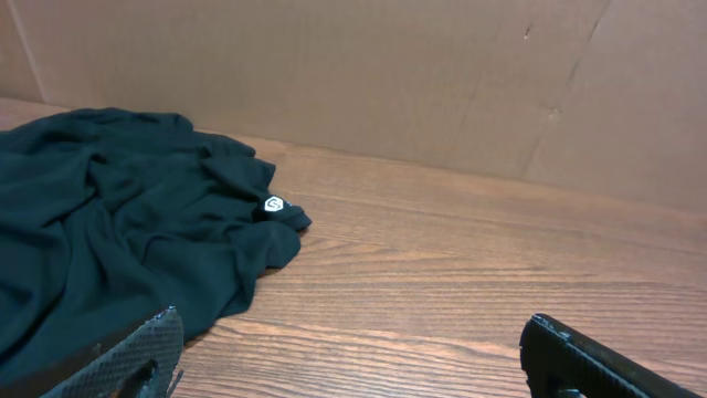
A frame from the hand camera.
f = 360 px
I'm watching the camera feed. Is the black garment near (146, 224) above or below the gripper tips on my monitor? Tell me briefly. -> In the camera image, the black garment near (146, 224) is above the gripper tips.
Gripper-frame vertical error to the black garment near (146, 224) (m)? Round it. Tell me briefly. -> The gripper should go 0.09 m down.
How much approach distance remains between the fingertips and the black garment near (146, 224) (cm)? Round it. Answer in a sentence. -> To be level with the black garment near (146, 224), the gripper must still advance 21 cm.
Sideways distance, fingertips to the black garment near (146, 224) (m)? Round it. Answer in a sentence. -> To be in line with the black garment near (146, 224), the fingertips should slide 0.19 m left.
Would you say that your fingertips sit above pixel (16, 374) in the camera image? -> Yes.
